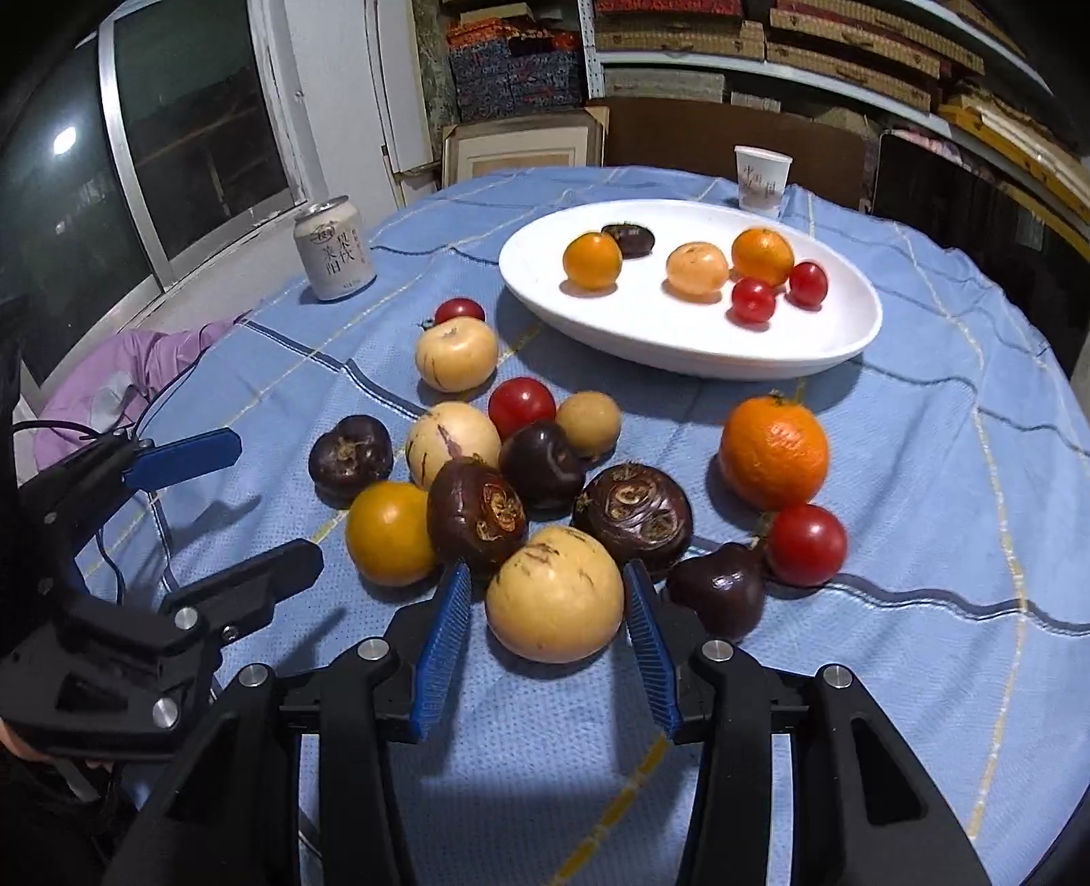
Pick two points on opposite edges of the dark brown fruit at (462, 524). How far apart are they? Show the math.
True size ~ 3.3 cm
Edge pixels: (435, 550), (507, 482)
Apparent size = sqrt((507 - 435)**2 + (550 - 482)**2) = 99 px
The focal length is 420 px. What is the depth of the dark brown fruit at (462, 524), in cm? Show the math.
Distance from the camera = focal length * true size / apparent size = 420 * 3.3 / 99 = 14.0 cm
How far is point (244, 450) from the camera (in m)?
0.205
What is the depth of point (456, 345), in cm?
19.5
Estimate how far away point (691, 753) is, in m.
0.098
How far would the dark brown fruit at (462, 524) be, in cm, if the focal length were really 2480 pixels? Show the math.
Distance from the camera = focal length * true size / apparent size = 2480 * 3.3 / 99 = 82.7 cm
